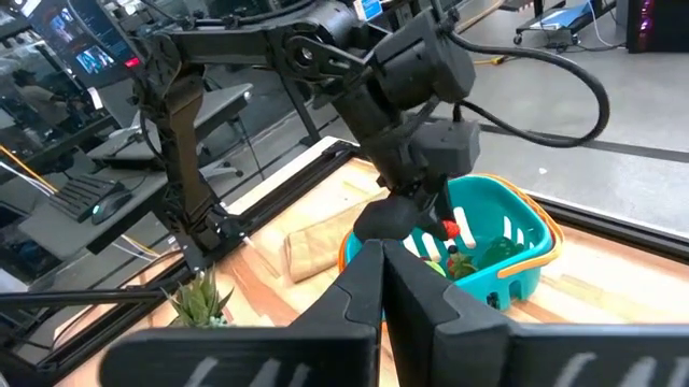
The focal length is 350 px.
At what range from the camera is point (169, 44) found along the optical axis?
1.331ft

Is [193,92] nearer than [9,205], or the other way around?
[193,92]

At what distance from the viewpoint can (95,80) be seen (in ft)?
4.18

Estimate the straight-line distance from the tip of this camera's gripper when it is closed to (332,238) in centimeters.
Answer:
51.4

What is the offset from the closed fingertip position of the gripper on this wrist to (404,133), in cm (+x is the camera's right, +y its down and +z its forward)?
(4.0, -7.7, 22.7)

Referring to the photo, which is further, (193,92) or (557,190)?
(557,190)

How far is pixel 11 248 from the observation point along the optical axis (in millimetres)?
2915

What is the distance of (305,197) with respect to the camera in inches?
30.58

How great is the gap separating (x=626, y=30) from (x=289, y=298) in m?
3.12

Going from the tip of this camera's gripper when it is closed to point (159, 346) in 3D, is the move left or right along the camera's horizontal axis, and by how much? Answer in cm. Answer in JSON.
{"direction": "left", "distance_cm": 3.0}

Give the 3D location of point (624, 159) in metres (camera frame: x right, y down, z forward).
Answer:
(1.366, -0.175, 1.735)

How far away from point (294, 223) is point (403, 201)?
0.40 meters

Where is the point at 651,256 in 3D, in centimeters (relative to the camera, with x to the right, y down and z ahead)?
(33.9, 7.0, 39.2)

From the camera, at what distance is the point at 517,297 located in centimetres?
39.6

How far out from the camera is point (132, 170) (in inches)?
47.03

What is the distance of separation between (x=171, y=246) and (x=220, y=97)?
72.5cm

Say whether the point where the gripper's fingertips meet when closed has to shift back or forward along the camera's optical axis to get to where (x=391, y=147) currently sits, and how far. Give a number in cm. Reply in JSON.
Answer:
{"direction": "forward", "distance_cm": 23.2}

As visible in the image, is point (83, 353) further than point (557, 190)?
No

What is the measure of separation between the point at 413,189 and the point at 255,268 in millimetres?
399

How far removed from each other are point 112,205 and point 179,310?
689 mm

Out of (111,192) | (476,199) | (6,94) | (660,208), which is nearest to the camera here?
(476,199)

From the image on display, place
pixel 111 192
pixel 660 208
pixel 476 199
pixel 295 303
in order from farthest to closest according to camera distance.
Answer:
pixel 660 208
pixel 111 192
pixel 295 303
pixel 476 199

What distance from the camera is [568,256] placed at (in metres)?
0.43

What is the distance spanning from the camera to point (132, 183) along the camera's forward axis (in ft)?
3.63

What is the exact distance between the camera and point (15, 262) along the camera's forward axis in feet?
9.60

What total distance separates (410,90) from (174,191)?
47.1 cm

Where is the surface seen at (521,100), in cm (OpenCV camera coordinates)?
(122.9, -68.3, 252.5)
